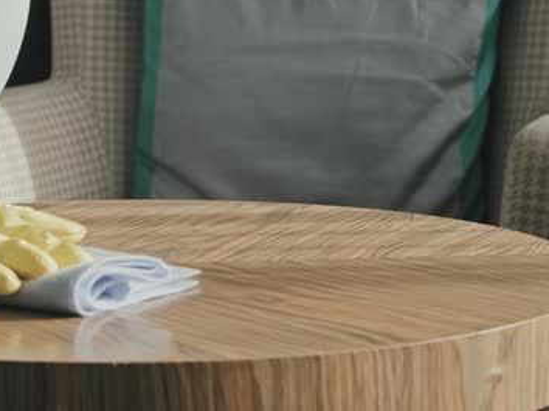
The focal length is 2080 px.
how far away is the folded microfiber cloth at pixel (79, 284) from the camera in this shot
Answer in metres.
Answer: Approx. 1.42 m
Measure the folded microfiber cloth at pixel (79, 284) to the pillow on chair at pixel (317, 69), straight line. Answer in metres.
Answer: Approx. 1.02 m
